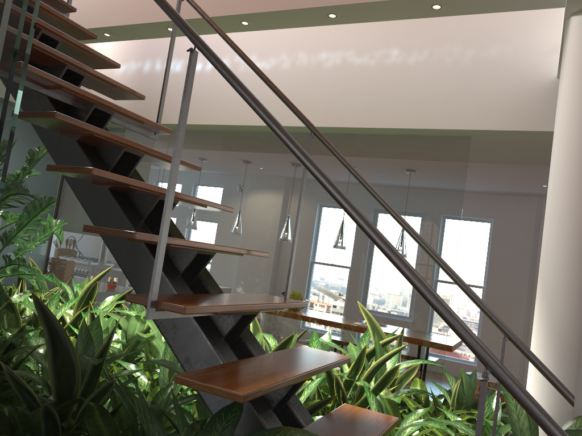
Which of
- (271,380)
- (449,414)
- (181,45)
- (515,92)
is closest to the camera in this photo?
(271,380)

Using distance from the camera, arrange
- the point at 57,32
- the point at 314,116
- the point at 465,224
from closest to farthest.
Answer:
the point at 57,32
the point at 314,116
the point at 465,224

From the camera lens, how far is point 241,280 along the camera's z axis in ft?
12.3

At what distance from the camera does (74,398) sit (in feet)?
5.84

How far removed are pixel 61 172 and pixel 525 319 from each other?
22.8 ft

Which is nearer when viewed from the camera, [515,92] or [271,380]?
[271,380]

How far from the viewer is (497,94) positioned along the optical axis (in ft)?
9.85

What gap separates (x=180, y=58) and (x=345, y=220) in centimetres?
194

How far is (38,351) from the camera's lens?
7.72 ft

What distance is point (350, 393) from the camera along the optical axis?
8.63 ft

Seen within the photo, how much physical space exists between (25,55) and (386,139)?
8.19 feet

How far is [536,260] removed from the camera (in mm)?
6946

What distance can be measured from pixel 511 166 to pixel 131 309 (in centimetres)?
384

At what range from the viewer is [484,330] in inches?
284

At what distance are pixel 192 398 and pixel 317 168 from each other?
3.78 ft

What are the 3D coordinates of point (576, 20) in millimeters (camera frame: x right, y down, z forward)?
(1227, -850, 2169)

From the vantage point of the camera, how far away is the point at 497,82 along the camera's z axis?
3014 mm

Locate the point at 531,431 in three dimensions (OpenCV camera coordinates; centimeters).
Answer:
(88, 79, 185)

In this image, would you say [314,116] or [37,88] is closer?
[37,88]

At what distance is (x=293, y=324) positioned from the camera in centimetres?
352

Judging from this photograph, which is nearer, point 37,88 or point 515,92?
point 37,88

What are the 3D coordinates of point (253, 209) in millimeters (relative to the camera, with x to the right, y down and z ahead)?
(-279, -62, 3782)

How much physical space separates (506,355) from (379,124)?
16.9ft
